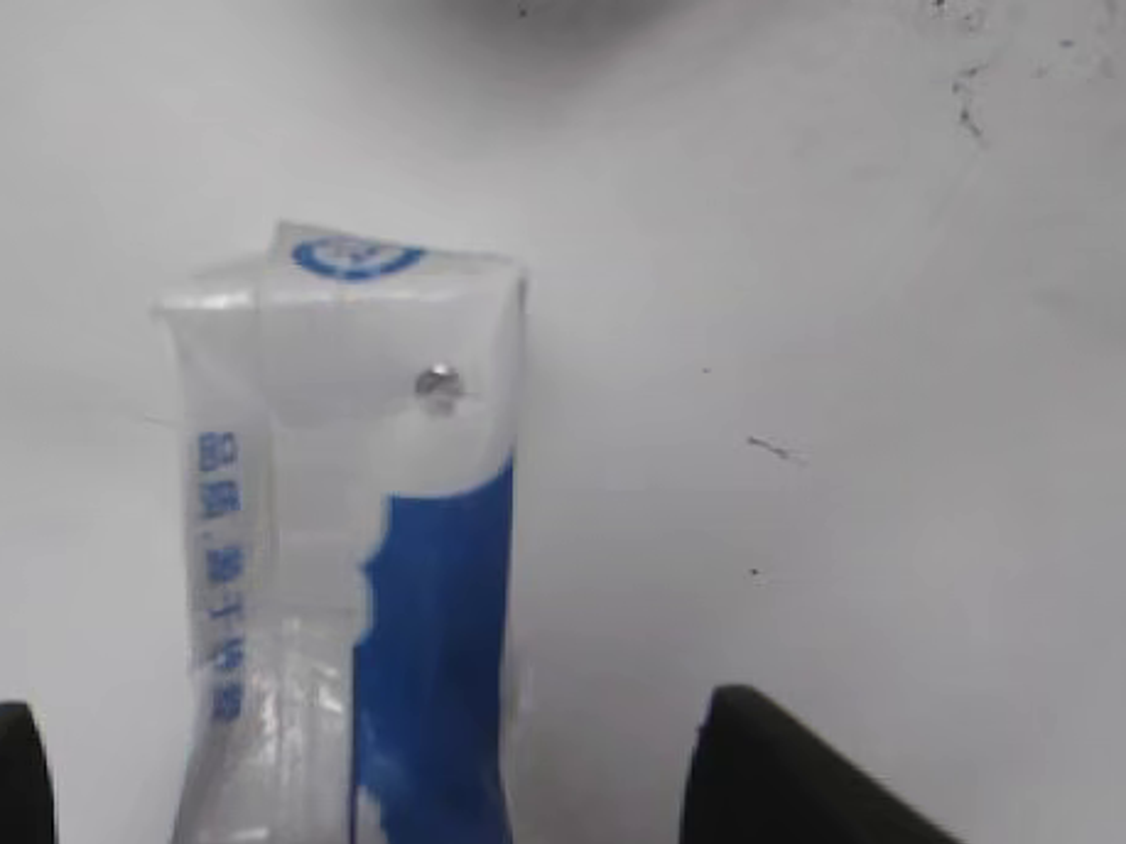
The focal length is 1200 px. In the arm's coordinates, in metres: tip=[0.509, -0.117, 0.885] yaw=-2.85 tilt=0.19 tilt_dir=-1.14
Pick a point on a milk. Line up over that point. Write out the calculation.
Milk: pixel (344, 553)
Where the gripper would land: (374, 796)
Offset right in the image ≈ -0.003 m
Offset up in the image ≈ 0.025 m
Image right, in the arm's axes = (cos(yaw), sin(yaw)) = (cos(-2.85), sin(-2.85)) = (-0.958, -0.287)
Image up, in the arm's axes = (-sin(yaw), cos(yaw)) = (0.287, -0.958)
Move = offset right × image right + offset up × image up = -0.003 × (-0.958, -0.287) + 0.025 × (0.287, -0.958) = (0.010, -0.023) m
Goal = tip + move = (0.509, -0.117) + (0.010, -0.023) = (0.519, -0.140) m
Distance to move = √(0.010² + (-0.023)²) = 0.025 m
Lined up already (within 0.02 m)? 0.025 ≥ 0.02, so no
